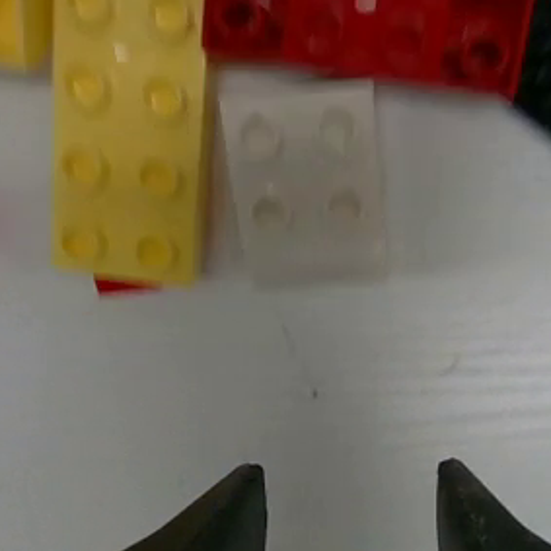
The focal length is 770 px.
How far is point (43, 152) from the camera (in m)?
0.18
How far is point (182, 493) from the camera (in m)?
0.22
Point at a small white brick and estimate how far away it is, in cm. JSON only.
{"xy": [302, 141], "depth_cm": 15.9}
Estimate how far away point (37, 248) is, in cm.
18.9
